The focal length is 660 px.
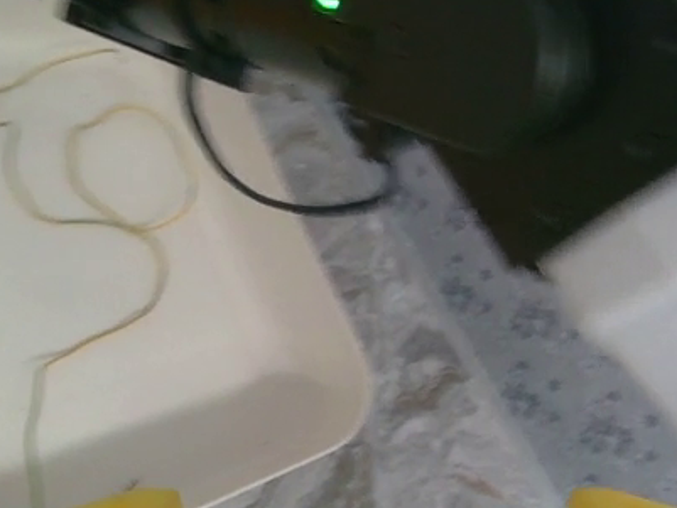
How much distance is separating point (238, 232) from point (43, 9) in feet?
0.665

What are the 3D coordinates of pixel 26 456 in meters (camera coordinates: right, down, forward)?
(-0.169, 0.110, 0.359)

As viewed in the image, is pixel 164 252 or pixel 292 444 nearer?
pixel 292 444

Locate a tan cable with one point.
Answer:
(159,275)

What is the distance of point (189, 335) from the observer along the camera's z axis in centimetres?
44.0

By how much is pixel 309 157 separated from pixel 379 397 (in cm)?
21.9

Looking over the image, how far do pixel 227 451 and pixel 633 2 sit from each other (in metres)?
0.366

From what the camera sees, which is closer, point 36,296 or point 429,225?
point 36,296

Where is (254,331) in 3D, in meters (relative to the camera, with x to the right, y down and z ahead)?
(-0.059, 0.055, 0.466)

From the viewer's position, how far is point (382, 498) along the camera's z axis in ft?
1.494

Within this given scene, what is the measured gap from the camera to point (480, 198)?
14.1 cm

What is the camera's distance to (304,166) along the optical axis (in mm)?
577

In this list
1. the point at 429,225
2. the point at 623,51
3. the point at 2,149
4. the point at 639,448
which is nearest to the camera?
the point at 623,51

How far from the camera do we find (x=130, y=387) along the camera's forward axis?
404mm

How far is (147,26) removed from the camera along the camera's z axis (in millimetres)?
223

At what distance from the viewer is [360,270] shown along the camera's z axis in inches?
21.54

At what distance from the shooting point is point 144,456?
1.275 ft

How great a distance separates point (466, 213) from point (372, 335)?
15.8cm
